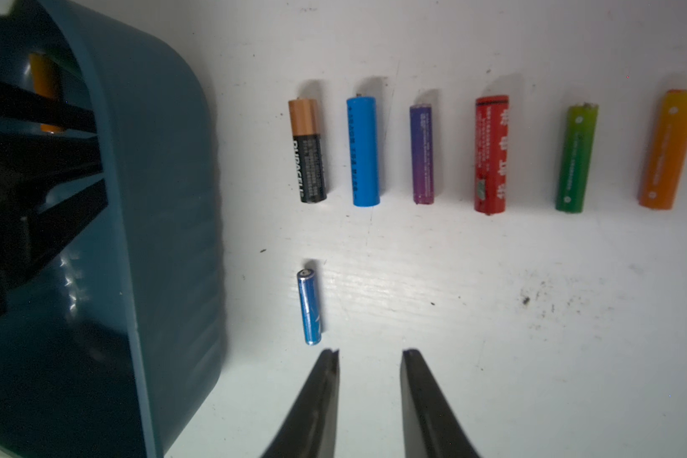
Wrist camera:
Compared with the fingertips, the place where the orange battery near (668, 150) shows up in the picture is higher.
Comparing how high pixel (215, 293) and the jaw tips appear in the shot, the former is higher.
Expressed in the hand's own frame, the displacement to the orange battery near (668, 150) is 119 mm right, 56 mm up and 47 mm forward.
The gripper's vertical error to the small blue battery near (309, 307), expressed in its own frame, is 36 mm down.
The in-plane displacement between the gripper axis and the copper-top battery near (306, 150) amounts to 28 mm left and 48 mm up.
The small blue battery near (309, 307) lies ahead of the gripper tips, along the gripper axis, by 61 mm.
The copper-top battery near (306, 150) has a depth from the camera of 139 mm.
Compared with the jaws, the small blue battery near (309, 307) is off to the left.
